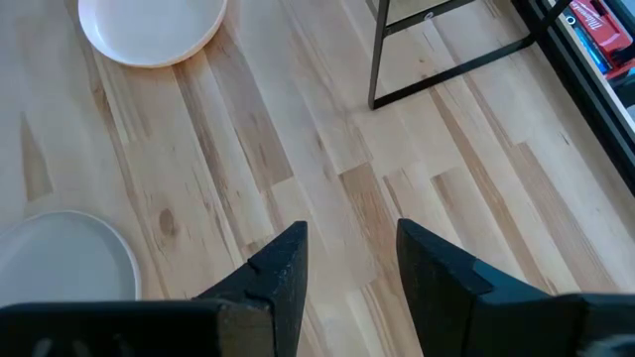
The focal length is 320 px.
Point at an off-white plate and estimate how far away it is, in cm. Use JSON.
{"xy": [149, 33], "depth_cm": 40.3}
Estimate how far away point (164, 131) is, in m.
0.381
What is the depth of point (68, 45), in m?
0.409
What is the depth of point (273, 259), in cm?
7.6
